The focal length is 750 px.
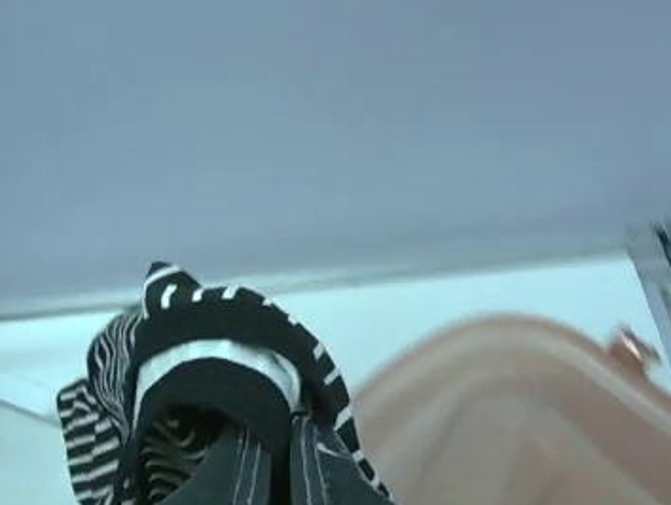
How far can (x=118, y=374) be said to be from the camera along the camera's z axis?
0.565ft

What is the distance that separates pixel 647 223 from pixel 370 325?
1.059 ft

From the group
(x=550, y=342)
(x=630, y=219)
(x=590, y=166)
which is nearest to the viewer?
(x=550, y=342)

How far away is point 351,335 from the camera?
2.542ft

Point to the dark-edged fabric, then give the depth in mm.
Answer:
(218, 348), 150 mm

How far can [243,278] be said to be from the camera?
2.790ft

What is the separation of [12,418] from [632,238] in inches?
27.25

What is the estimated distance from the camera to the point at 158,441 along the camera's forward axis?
143 mm

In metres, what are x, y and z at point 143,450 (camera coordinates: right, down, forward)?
(-0.038, 0.039, 0.143)

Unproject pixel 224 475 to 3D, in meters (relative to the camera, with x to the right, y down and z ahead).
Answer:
(-0.015, 0.031, 0.101)

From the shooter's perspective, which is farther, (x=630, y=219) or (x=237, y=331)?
(x=630, y=219)

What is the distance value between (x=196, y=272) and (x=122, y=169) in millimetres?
167

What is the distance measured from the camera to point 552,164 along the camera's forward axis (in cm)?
76.1

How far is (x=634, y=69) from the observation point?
2.237ft

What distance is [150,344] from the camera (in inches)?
6.12

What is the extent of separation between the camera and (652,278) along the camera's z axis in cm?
80.1

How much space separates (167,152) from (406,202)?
247 mm

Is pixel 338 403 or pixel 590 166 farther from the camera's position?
pixel 590 166
